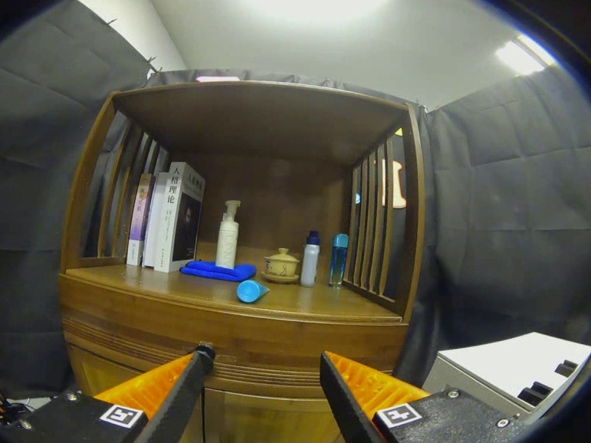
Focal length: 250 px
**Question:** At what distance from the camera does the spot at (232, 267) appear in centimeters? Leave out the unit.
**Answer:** 55.3

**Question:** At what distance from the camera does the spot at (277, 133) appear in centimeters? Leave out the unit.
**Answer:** 52.6

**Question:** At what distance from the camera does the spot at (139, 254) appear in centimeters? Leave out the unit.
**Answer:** 46.5

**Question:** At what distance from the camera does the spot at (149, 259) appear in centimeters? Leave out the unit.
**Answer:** 46.0

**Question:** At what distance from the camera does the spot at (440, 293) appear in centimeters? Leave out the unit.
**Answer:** 93.5

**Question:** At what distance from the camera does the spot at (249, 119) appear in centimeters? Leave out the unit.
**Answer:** 46.2

